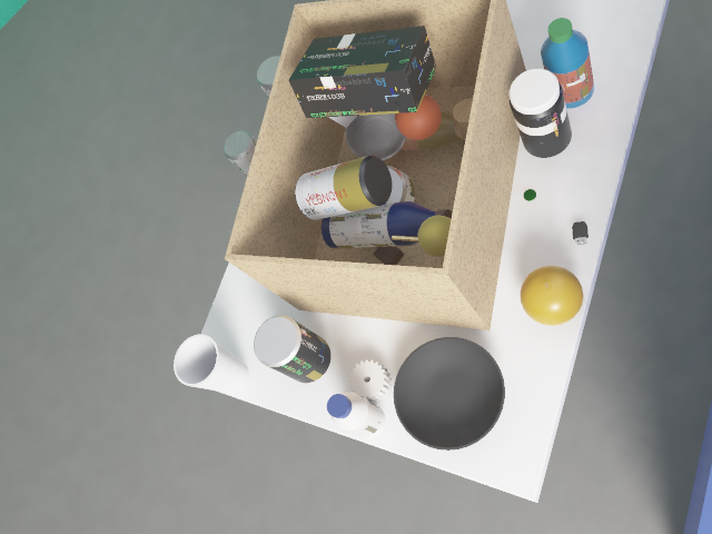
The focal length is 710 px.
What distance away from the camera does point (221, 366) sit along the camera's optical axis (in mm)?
1006

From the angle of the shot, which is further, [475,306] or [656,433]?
[656,433]

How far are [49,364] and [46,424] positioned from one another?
8.09 inches

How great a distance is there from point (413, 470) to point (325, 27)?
1.138 meters

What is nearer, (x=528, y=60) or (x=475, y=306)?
(x=475, y=306)

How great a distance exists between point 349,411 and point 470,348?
0.602ft

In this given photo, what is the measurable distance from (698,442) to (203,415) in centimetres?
128.8

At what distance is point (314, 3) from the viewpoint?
1014 mm

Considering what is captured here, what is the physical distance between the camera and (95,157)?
8.658 feet

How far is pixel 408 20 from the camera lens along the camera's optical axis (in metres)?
1.003

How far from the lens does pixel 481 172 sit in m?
0.882

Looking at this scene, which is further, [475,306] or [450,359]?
[450,359]

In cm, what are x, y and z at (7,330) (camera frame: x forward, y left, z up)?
(248.7, 125.2, -23.0)

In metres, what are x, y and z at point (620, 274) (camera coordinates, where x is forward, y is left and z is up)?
(1.753, -0.645, -0.018)

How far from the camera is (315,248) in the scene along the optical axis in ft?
3.673

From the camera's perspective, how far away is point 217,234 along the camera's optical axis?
2.279 meters

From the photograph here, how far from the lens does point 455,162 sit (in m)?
1.085

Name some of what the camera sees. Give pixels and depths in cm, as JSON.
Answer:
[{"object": "bowl", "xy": [448, 393], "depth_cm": 95.9}, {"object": "jar", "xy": [540, 112], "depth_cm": 93.0}, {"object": "gear", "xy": [369, 381], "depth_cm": 98.7}, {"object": "can", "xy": [344, 188], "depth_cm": 90.2}]
